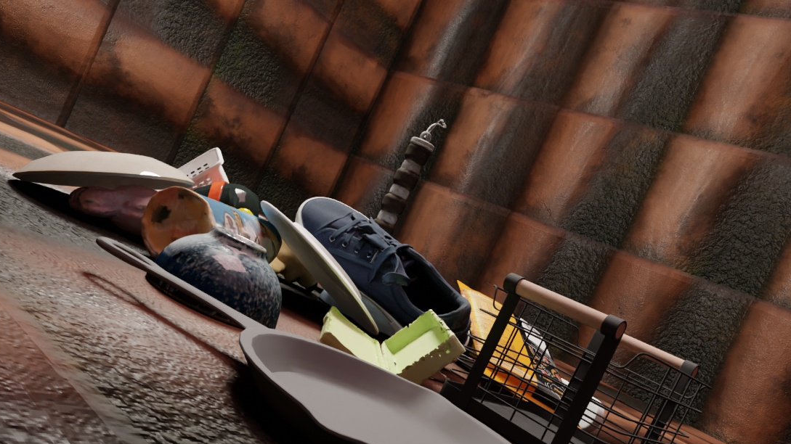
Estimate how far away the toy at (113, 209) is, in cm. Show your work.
Edges: (70, 192), (142, 218)
Real span: about 8.0 cm
Span in the image = sqrt((142 - 70)^2 + (218 - 192)^2) = 77 px
Focal length: about 670 px
Distance from the camera = focal length * real span / span in the image = 670 * 8.0 / 77 = 69.6 cm
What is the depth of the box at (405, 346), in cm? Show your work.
Edges: (331, 307), (454, 360)
Real span: about 12.4 cm
Span in the image = sqrt((454 - 331)^2 + (360 - 307)^2) = 134 px
Distance from the camera = focal length * real span / span in the image = 670 * 12.4 / 134 = 62.0 cm
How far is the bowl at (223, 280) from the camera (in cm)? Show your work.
Edges: (157, 255), (280, 310)
Real span: about 11.1 cm
Span in the image = sqrt((280 - 157)^2 + (310 - 255)^2) = 135 px
Distance from the camera = focal length * real span / span in the image = 670 * 11.1 / 135 = 55.1 cm
